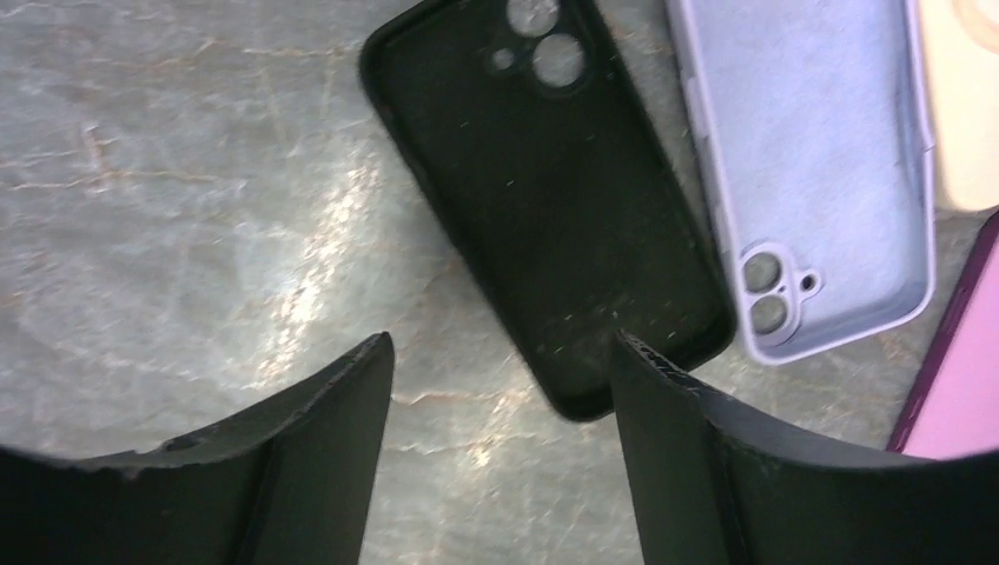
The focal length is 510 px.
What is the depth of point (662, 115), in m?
0.17
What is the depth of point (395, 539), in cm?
20.6
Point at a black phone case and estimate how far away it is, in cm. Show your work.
Location: (535, 159)
Edges: (452, 241), (654, 134)
Span in pixels = sqrt((654 - 452)**2 + (241 - 134)**2) = 229 px
Actual span ~ 7.8 cm
Distance from the camera = focal length * actual span / span in pixels = 510 * 7.8 / 229 = 17.4 cm
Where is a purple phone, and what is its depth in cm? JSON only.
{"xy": [948, 423], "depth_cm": 20.8}
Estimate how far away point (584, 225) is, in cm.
17.9
